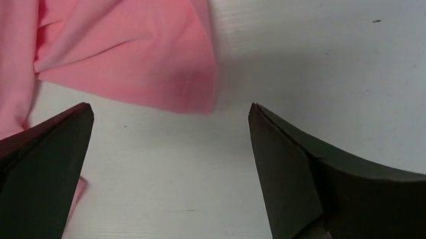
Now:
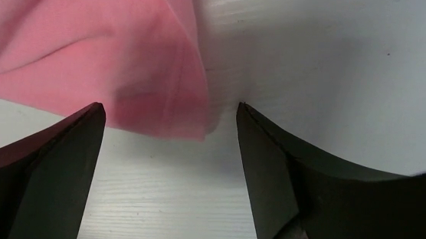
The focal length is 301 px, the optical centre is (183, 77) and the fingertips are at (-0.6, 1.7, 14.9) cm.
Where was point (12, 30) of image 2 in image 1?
[84, 32]
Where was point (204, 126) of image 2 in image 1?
[212, 104]
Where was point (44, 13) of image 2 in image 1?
[108, 21]
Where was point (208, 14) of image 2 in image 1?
[217, 26]
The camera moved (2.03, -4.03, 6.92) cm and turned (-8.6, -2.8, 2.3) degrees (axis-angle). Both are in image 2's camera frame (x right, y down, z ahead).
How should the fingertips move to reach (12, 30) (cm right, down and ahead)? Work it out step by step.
Same point in image 1: (84, 32)
Lens distortion: small
Without the rotation = (84, 32) rotated by (8.6, 2.8, -2.3) degrees = (94, -11)
Disparity in x = 94 - 12 = 82 px
Pixels from centre = 94 - 183 = -89 px
Depth = (focal length * move right - pixels from centre * move ahead) / disparity = (301 * 2.03 - (-89) * 6.92) / 82 = (611.03 - (-615.88)) / 82 = 1226.91 / 82 = 15.0 cm
Right of the camera = (x - centre x) * depth / focal length = (12 - 183) * 15.0 / 301 = -8.5 cm
Down from the camera = (y - centre y) * depth / focal length = (30 - 77) * 15.0 / 301 = -2.3 cm
Offset = (right, down, depth) - fingertips = (-8.5, -2.3, 15.0) - (-0.6, 1.7, 14.9) = (-7.9, -4.0, 0.1) cm
If I closed now, would that point be between the fingertips? no
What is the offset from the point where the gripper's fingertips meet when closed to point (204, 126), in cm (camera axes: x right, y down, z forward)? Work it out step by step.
Same point in image 1: (212, 104)
Lens distortion: small
Without the rotation = (212, 104) rotated by (8.6, 2.8, -2.3) degrees = (227, 57)
Disparity in y = 57 - 126 = -69 px
Pixels from centre = 57 - 77 = -20 px
Depth = (focal length * move down - pixels from centre * move ahead) / disparity = (301 * (-4.03) - (-20) * 6.92) / (-69) = (-1213.03 - (-138.4)) / (-69) = -1074.63 / (-69) = 15.6 cm
Right of the camera = (x - centre x) * depth / focal length = (204 - 183) * 15.6 / 301 = 1.1 cm
Down from the camera = (y - centre y) * depth / focal length = (126 - 77) * 15.6 / 301 = 2.5 cm
Offset = (right, down, depth) - fingertips = (1.1, 2.5, 15.6) - (-0.6, 1.7, 14.9) = (1.7, 0.8, 0.7) cm
If I closed now, would that point be between the fingertips? yes
